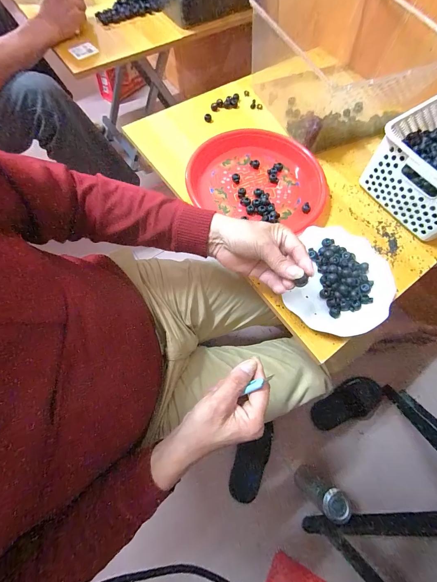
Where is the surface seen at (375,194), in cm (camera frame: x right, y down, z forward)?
(29.8, -18.4, 48.3)

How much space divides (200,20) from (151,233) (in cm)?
78.4

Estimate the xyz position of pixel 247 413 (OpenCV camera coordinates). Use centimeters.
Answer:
(3.2, 13.5, 28.3)

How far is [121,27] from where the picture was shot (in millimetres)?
666

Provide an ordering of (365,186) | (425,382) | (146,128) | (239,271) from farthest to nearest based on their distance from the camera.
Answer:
(425,382), (146,128), (365,186), (239,271)

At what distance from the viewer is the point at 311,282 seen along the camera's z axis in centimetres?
41.7

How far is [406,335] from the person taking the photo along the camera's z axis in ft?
2.529

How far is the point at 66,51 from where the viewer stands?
0.619 m

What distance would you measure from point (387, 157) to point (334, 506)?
705mm

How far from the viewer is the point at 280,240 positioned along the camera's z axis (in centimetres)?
33.0

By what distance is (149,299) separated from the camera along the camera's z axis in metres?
0.432

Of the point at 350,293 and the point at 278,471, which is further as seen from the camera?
the point at 278,471

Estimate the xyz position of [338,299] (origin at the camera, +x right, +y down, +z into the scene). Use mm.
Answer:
(187, 13, 397)

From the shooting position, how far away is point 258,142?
20.02 inches

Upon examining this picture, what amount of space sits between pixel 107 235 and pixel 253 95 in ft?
1.650

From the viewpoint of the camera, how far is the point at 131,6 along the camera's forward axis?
66.9 centimetres

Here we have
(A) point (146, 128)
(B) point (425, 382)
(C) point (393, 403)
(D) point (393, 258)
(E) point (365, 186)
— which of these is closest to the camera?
(D) point (393, 258)

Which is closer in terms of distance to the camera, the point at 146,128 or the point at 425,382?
the point at 146,128

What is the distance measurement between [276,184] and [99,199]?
1.056ft

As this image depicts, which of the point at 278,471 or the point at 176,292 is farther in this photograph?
the point at 278,471

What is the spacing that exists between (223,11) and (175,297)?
2.793 feet

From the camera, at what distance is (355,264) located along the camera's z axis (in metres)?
0.414

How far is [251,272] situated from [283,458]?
68.5 cm
